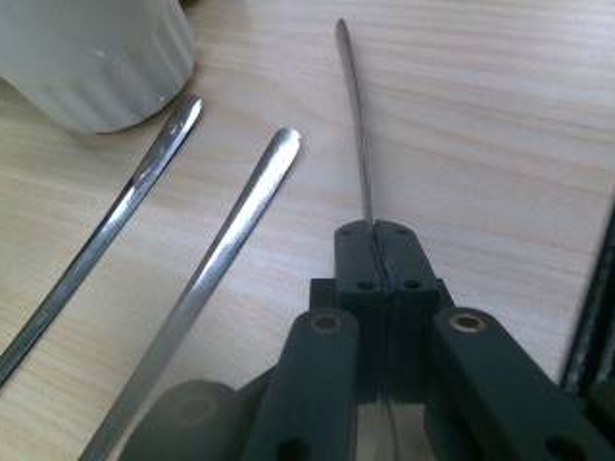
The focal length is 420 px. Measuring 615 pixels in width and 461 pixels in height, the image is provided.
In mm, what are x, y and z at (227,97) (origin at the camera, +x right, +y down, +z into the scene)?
(-29, -50, 157)

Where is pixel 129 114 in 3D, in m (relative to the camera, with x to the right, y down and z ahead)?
(-0.062, -0.041, 0.150)

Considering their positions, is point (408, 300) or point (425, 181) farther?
point (425, 181)

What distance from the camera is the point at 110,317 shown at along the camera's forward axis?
0.419 ft

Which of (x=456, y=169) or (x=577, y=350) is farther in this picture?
(x=456, y=169)

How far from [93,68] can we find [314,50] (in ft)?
0.248

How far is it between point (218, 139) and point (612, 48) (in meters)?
0.137

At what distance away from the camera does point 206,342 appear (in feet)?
0.388

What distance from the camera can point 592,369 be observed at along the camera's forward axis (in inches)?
3.67

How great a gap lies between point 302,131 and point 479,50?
69mm

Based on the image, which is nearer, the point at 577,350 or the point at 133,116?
the point at 577,350

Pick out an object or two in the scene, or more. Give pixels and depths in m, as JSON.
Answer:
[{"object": "white cup", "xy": [72, 52], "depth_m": 0.125}, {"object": "thin metal utensil handle", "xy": [356, 123], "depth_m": 0.139}]

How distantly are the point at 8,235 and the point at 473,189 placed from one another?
0.508ft

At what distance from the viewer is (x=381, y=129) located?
5.39 inches

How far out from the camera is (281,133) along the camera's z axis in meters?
0.141

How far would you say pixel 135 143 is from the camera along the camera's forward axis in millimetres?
156

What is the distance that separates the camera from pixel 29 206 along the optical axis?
0.502 feet

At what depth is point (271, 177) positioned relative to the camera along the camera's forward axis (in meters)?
0.136
